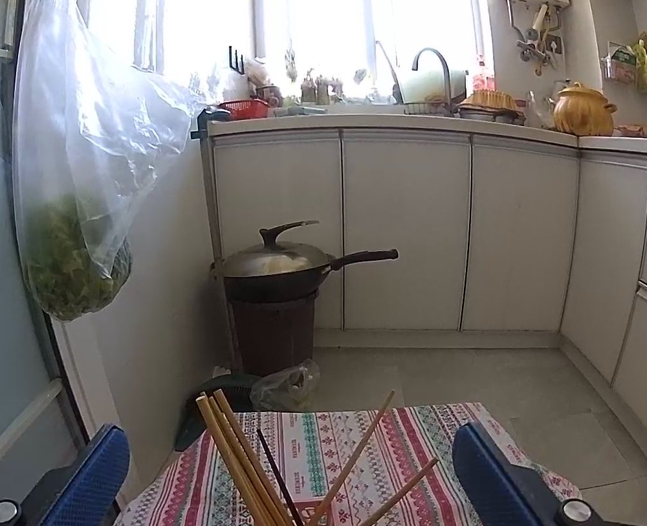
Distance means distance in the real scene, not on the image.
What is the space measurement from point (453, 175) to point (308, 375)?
0.757 metres

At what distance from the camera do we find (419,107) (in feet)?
4.946

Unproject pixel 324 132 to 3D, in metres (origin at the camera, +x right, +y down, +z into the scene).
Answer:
(0.007, -0.400, 1.176)

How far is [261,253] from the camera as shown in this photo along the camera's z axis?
1.037 metres

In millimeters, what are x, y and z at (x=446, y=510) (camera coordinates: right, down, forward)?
(156, 291, 397)

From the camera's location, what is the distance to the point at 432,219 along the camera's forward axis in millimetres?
1220

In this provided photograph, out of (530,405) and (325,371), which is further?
(325,371)

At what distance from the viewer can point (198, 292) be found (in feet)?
3.631

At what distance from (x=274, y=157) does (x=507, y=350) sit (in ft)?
3.422

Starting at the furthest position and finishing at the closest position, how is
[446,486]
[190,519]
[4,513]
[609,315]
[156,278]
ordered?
[609,315] → [156,278] → [446,486] → [190,519] → [4,513]

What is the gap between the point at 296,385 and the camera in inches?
34.13

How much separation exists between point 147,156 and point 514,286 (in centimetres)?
125.0

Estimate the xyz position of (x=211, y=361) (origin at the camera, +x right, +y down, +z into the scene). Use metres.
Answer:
(-0.346, 0.303, 1.178)

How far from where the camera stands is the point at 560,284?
1239mm

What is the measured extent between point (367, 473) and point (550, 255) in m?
1.083

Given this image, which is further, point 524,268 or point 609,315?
point 524,268

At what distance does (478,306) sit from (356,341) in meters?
0.440

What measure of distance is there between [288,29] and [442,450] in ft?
6.125

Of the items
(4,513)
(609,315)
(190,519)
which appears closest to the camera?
(4,513)

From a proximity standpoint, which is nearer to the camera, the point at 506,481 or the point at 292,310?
the point at 506,481

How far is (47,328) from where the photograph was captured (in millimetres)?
349

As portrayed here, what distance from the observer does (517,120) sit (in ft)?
4.173

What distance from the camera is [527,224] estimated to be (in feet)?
3.933
